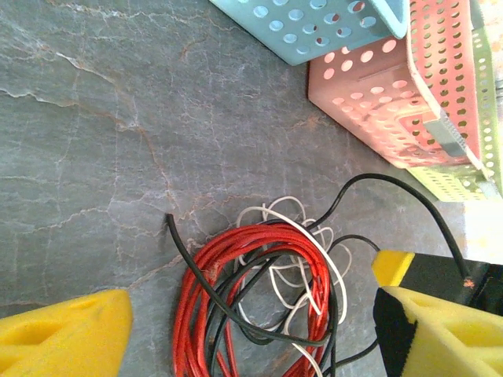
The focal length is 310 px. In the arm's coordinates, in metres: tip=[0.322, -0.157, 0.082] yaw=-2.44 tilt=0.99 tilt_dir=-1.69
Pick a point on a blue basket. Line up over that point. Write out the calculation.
Blue basket: pixel (314, 23)
Going straight down, the gripper lands at: (140, 282)
Offset right in the image ≈ 0.081 m
Offset up in the image ≈ 0.149 m
Image right, in the arm's axes = (cos(yaw), sin(yaw)) = (cos(-2.44), sin(-2.44)) = (-0.764, -0.645)
Image up, in the arm's axes = (-sin(yaw), cos(yaw)) = (0.645, -0.764)
Move = offset right * image right + offset up * image up = 0.081 * (-0.764, -0.645) + 0.149 * (0.645, -0.764) = (0.034, -0.166) m
Target = tip + move = (0.322, -0.157) + (0.034, -0.166) = (0.356, -0.323) m
Distance to move = sqrt(0.034^2 + (-0.166)^2) = 0.169 m
Lined up already (within 0.02 m)? 0.169 >= 0.02, so no
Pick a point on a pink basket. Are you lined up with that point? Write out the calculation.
Pink basket: pixel (377, 86)
Going straight down, the gripper lands at: (140, 282)
Offset right in the image ≈ 0.138 m
Offset up in the image ≈ 0.123 m
Image right, in the arm's axes = (cos(yaw), sin(yaw)) = (cos(-2.44), sin(-2.44)) = (-0.764, -0.645)
Image up, in the arm's axes = (-sin(yaw), cos(yaw)) = (0.645, -0.764)
Move = offset right * image right + offset up * image up = 0.138 * (-0.764, -0.645) + 0.123 * (0.645, -0.764) = (-0.026, -0.183) m
Target = tip + move = (0.322, -0.157) + (-0.026, -0.183) = (0.296, -0.340) m
Distance to move = sqrt((-0.026)^2 + (-0.183)^2) = 0.185 m
Lined up (within 0.02 m)? 0.185 >= 0.02, so no
